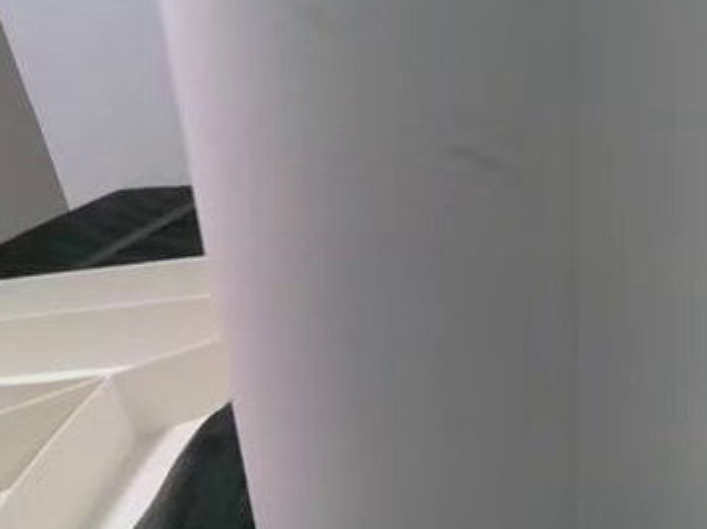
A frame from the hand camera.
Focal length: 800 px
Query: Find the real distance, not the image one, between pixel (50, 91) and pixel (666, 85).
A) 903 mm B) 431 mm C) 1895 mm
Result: A
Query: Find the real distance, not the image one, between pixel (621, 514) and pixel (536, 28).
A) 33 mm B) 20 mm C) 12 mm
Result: A
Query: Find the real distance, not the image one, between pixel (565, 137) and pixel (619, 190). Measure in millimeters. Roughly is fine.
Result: 6 mm.
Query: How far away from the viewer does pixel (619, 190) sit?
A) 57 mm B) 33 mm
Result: A
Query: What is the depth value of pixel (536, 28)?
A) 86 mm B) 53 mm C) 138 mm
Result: B
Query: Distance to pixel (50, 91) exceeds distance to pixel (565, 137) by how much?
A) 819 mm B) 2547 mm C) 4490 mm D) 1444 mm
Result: A
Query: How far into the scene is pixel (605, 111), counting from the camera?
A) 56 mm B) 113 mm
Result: A
